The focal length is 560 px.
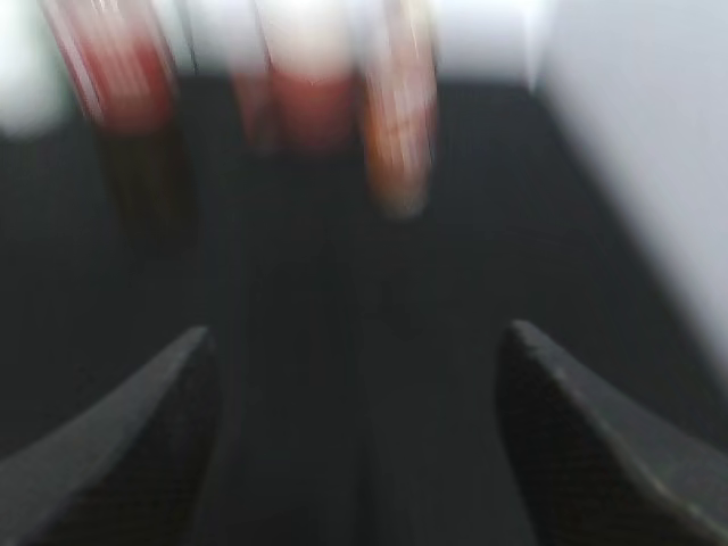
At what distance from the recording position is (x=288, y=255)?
39.8 centimetres

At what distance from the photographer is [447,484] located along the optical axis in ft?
0.961

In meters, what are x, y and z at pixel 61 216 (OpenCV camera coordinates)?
(-0.220, -0.026, 0.407)

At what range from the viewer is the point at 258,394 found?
318mm

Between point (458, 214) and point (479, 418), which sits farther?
point (458, 214)

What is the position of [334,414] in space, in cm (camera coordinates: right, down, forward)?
(-1.8, 9.1, 31.3)

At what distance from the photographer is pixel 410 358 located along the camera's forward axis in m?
0.344

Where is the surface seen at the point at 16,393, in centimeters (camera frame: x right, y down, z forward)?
(-19.1, 7.7, 30.7)

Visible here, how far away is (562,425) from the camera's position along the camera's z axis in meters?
0.087

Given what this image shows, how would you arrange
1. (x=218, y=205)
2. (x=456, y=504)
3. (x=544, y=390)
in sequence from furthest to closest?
1. (x=218, y=205)
2. (x=456, y=504)
3. (x=544, y=390)

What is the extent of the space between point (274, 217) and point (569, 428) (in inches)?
14.14

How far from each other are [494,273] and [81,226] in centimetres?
29.7

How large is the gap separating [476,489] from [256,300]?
0.175 m

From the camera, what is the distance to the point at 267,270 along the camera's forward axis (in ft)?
1.269

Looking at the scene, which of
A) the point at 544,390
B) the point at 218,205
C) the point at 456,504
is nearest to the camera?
the point at 544,390

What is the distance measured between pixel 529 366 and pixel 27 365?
0.315m

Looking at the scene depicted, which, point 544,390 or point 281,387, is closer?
point 544,390

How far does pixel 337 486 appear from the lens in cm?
28.6

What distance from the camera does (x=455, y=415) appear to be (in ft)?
1.052

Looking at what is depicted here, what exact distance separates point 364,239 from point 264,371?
13.2cm

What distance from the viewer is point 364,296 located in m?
0.374

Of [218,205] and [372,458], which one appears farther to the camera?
[218,205]

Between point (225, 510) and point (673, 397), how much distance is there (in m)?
0.271
